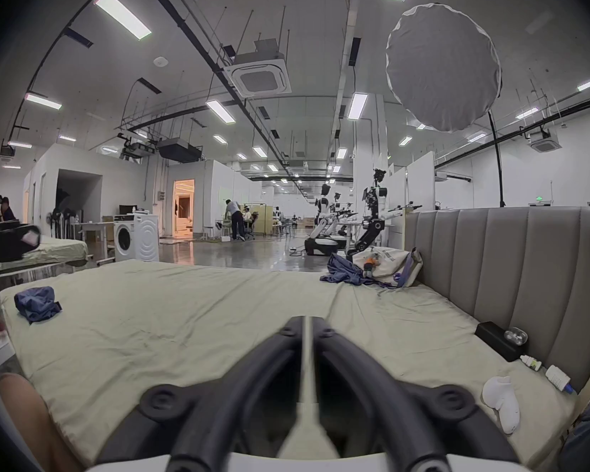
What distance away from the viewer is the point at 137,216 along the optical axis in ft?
8.06

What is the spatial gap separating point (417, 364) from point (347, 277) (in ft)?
2.08

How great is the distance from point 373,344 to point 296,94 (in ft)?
24.35

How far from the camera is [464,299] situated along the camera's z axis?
0.50 meters

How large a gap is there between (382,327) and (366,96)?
4.52 meters

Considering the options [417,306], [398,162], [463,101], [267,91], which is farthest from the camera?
[398,162]

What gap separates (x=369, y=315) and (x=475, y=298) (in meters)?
0.36

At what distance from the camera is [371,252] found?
1.02 meters

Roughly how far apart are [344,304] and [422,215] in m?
0.59

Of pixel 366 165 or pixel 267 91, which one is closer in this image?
pixel 267 91

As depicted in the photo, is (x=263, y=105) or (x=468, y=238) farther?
(x=263, y=105)

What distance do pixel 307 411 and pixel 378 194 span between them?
101.56 inches

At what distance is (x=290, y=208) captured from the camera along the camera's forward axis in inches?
310.60

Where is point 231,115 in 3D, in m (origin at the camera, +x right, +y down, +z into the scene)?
(-1.673, -3.070, 4.479)

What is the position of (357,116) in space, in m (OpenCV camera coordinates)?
(1.532, -3.033, 4.384)

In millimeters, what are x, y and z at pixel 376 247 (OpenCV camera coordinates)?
(447, 65, 1049)

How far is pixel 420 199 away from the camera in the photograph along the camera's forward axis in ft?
8.71

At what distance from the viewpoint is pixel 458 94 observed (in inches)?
26.81

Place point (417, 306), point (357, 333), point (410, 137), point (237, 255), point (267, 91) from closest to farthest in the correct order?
point (357, 333)
point (417, 306)
point (267, 91)
point (237, 255)
point (410, 137)

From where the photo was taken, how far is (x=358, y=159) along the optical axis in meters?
6.00

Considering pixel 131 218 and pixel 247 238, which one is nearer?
pixel 131 218

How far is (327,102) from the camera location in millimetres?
5998

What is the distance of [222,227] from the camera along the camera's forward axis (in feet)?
22.05
